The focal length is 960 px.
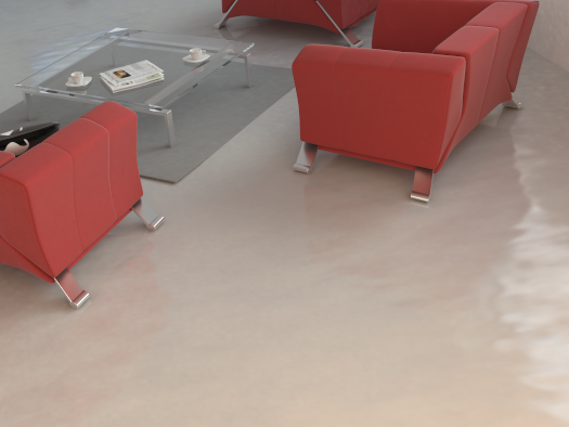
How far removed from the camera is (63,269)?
4384mm

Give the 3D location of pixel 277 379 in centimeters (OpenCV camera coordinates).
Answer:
(-3, 66, 387)

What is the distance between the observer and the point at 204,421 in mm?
3694

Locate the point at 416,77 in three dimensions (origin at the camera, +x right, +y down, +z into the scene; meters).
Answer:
(0.64, -0.66, 4.72)

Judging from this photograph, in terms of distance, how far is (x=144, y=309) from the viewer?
433 centimetres

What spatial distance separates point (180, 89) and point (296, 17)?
5.22 ft

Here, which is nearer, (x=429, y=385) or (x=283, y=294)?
(x=429, y=385)

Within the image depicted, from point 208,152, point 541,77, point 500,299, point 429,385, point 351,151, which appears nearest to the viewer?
point 429,385

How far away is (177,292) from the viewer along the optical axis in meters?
4.43

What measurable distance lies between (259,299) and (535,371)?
1202 mm

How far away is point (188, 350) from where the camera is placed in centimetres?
406

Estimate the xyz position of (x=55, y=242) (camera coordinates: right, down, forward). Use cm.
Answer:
(-104, 13, 431)

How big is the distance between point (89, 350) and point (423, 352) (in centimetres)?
139

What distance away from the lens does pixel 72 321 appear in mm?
4287

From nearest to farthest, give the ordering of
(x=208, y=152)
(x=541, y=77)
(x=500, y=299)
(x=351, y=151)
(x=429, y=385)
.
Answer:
(x=429, y=385) < (x=500, y=299) < (x=351, y=151) < (x=208, y=152) < (x=541, y=77)

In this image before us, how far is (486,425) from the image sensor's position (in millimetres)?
3602

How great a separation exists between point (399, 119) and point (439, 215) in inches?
20.6

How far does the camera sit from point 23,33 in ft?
25.7

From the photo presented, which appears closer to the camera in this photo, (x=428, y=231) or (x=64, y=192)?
(x=64, y=192)

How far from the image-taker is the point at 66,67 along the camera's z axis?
6224mm

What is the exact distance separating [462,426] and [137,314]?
150 centimetres

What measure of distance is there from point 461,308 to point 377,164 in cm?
137

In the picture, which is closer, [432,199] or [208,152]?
[432,199]
